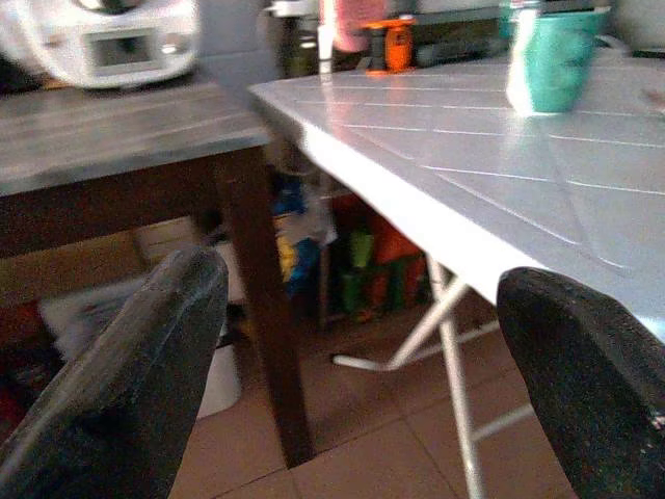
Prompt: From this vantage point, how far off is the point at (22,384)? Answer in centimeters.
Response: Approximately 97.9cm.

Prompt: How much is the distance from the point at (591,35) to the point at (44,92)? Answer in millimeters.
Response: Approximately 944mm.

